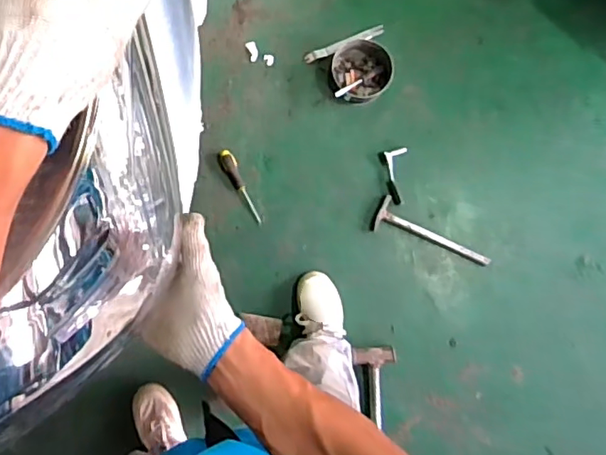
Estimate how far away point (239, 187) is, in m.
1.477
